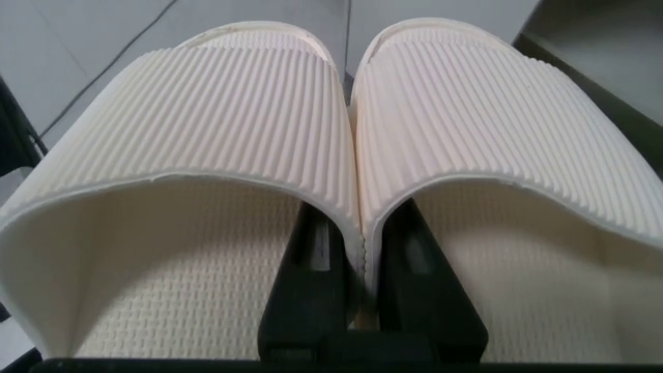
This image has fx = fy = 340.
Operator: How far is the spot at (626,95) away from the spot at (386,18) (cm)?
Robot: Straight line: 33.7 centimetres.
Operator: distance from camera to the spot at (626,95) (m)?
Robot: Around 0.384 metres.
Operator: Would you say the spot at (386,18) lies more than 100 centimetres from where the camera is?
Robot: No
